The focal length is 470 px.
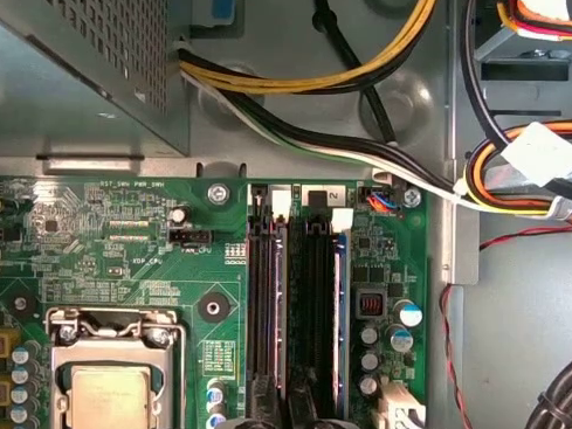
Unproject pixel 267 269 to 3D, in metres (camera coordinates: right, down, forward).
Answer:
(-0.006, 0.018, 0.154)

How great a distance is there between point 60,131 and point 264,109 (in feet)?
0.234

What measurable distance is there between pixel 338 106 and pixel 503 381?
0.425ft

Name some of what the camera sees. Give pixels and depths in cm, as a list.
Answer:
- similar stick [340, 295]: 15.2 cm
- square silver processor [110, 403]: 16.7 cm
- green motherboard [115, 235]: 17.3 cm

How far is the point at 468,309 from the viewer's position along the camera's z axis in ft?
0.622

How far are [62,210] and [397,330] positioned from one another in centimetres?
13.3

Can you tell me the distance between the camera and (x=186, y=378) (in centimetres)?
17.2

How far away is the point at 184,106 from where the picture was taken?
0.570ft

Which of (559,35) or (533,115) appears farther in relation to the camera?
(533,115)

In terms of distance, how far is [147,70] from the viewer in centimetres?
12.3

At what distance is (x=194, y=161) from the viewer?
18.3cm

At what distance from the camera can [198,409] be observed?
0.172 m

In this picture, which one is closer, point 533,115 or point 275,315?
point 275,315

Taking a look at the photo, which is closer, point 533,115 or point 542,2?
point 542,2

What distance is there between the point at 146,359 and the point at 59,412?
39 mm

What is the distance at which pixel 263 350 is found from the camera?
156mm

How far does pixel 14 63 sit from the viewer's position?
0.229ft

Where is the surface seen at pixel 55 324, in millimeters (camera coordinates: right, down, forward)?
(-87, 42, 169)
